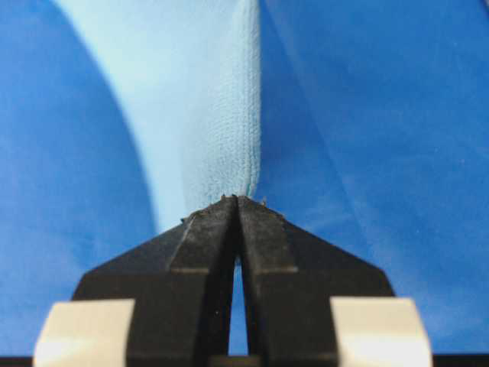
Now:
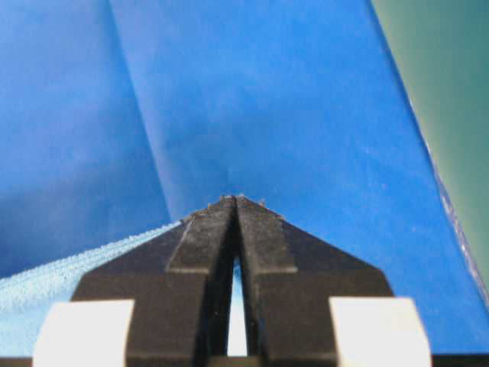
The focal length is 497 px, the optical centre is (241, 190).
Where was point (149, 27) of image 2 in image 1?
out of view
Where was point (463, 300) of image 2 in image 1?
out of view
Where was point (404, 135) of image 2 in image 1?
out of view
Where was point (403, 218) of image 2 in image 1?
out of view
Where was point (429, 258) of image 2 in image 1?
out of view
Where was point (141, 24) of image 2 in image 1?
out of view
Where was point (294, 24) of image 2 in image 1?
out of view
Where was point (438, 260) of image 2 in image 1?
out of view
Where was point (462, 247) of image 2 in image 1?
out of view
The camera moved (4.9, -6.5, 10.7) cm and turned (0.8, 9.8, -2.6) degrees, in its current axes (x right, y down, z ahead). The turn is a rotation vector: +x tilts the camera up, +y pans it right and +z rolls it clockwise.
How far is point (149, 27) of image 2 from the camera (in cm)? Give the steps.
In image 1: out of view, so can't triangulate
Depth ~ 31.2 cm
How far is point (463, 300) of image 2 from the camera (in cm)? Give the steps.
In image 1: out of view, so can't triangulate
Depth ~ 28.8 cm
